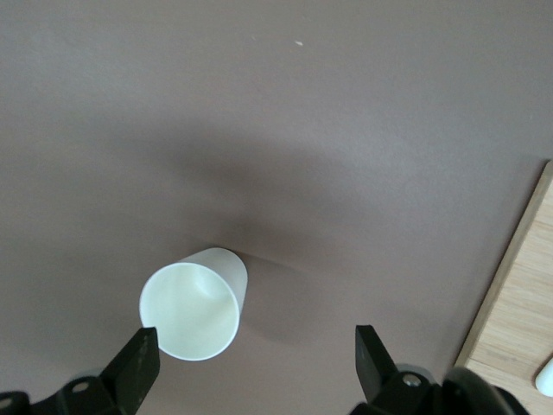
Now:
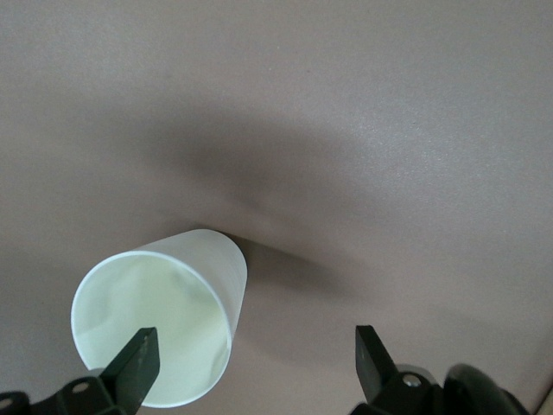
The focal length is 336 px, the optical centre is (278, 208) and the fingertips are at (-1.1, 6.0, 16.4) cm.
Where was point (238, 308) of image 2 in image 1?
[241, 302]
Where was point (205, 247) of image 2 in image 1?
[218, 258]
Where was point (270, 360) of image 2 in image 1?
[265, 338]
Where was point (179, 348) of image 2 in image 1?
[200, 328]
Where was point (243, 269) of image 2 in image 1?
[244, 275]
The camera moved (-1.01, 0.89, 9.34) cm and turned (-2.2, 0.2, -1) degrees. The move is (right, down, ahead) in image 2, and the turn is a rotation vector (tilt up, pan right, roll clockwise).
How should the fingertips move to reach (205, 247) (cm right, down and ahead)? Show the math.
Same point in image 1: (218, 258)
Lens distortion: small, but the point shifts too little to triangulate reliably
Depth ≈ 17.4 cm
Right of the camera = (x − centre x) × depth ÷ focal length = (205 − 278) × 17.4 ÷ 336 = -3.8 cm
Down from the camera = (y − centre y) × depth ÷ focal length = (247 − 208) × 17.4 ÷ 336 = 2.0 cm
From the fingertips = (right, down, depth) − fingertips = (-3.8, 2.0, 17.4) − (-1.1, 6.0, 16.4) = (-2.7, -4.0, 1.0) cm
Between the fingers? no
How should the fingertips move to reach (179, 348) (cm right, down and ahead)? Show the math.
Same point in image 1: (200, 328)
Lens distortion: small
Without the rotation = (200, 328) rotated by (2.2, -0.2, 1) degrees = (198, 312)
Shift in y = 312 − 348 = -36 px
Pixels from centre = 312 − 208 = 104 px
Depth = (focal length × move down − pixels from centre × move ahead) ÷ shift = (336 × 0.89 − 104 × 9.34) ÷ (-36) = (299.04 − 971.36) ÷ (-36) = -672.32 ÷ (-36) = 18.7 cm
Right of the camera = (x − centre x) × depth ÷ focal length = (179 − 278) × 18.7 ÷ 336 = -5.5 cm
Down from the camera = (y − centre y) × depth ÷ focal length = (348 − 208) × 18.7 ÷ 336 = 7.8 cm
From the fingertips = (right, down, depth) − fingertips = (-5.5, 7.8, 18.7) − (-1.1, 6.0, 16.4) = (-4.4, 1.8, 2.3) cm
Between the fingers? no
